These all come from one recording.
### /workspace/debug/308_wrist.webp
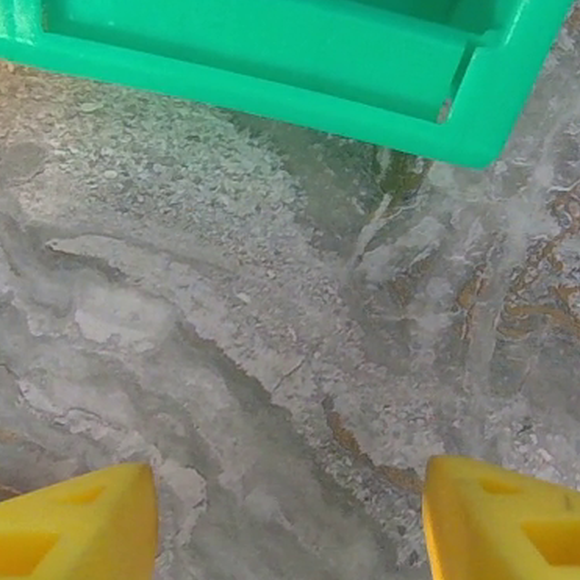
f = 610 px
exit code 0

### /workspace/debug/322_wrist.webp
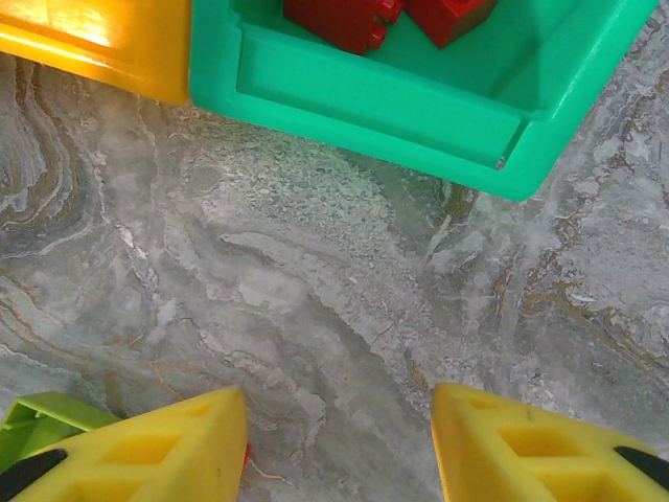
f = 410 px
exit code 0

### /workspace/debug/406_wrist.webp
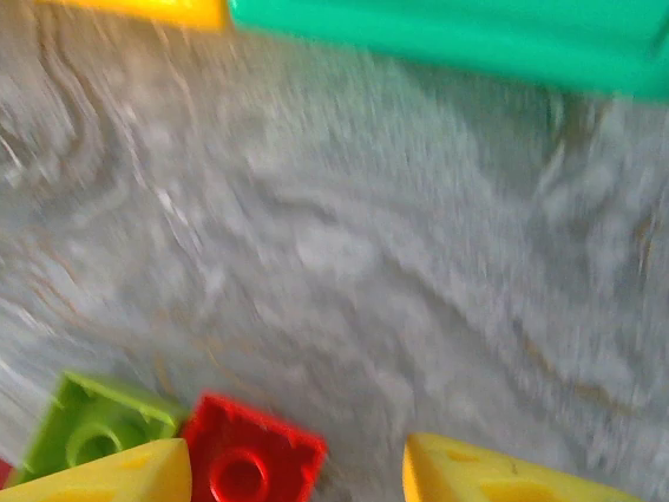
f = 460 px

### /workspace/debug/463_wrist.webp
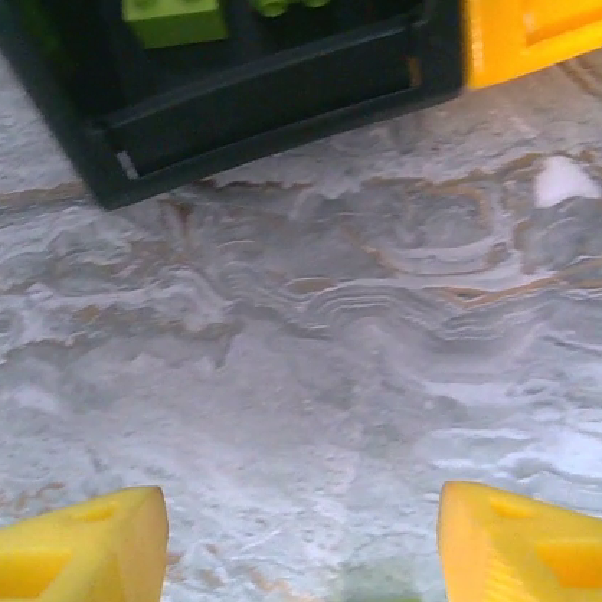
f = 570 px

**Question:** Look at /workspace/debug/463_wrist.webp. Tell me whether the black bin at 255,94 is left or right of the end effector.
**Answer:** Hmm, left.

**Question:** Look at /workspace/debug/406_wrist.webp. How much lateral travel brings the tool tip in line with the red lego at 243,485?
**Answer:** Roughly 1.3 centimetres left for the red lego at 243,485.

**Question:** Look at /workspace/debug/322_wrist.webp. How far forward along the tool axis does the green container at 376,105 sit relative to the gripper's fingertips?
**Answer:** Estimated 6.6 centimetres.

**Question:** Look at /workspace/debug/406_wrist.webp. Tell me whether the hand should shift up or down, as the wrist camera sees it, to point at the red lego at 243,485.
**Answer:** Head down to aim at the red lego at 243,485.

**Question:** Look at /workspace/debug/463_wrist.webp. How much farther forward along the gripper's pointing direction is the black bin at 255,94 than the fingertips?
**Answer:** 10.5 centimetres or so.

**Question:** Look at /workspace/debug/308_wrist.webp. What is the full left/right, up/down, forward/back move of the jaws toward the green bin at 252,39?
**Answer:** To get to the green bin at 252,39: 0.8 centimetres left, 5.9 centimetres up and 6.8 centimetres forward.

